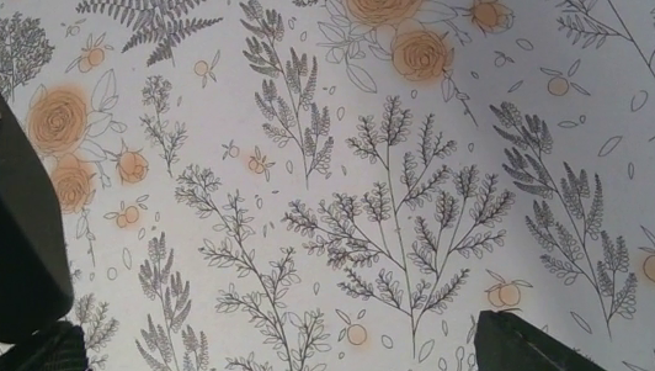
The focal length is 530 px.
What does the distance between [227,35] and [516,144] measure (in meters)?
0.16

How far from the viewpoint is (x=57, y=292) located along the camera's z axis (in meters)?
0.07

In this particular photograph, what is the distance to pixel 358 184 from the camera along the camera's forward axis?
26.1 centimetres

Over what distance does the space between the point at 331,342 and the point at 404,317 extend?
3.5 cm

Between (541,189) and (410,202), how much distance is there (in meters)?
0.06

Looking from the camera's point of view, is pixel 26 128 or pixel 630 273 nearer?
pixel 630 273

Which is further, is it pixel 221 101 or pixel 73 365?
pixel 221 101

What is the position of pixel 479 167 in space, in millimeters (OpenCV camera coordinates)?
(70, -9, 255)

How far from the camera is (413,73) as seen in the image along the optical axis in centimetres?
26.6

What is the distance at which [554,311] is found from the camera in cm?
24.1

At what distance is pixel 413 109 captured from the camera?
0.26 meters

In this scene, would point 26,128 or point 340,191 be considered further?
point 26,128

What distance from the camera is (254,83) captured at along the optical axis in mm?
277

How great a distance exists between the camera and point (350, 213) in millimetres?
259

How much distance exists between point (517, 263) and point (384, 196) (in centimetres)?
6.5

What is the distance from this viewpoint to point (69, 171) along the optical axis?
0.928 ft

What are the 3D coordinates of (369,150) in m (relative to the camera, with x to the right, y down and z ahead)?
(0.020, -0.017, 0.263)

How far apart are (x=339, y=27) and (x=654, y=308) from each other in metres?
0.19

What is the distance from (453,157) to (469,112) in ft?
0.08

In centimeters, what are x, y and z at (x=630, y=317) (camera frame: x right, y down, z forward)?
(12.6, 5.5, 23.6)

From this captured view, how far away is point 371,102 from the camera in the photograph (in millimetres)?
267

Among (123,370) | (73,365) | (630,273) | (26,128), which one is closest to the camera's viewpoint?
(73,365)

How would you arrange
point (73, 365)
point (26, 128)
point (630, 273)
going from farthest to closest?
1. point (26, 128)
2. point (630, 273)
3. point (73, 365)
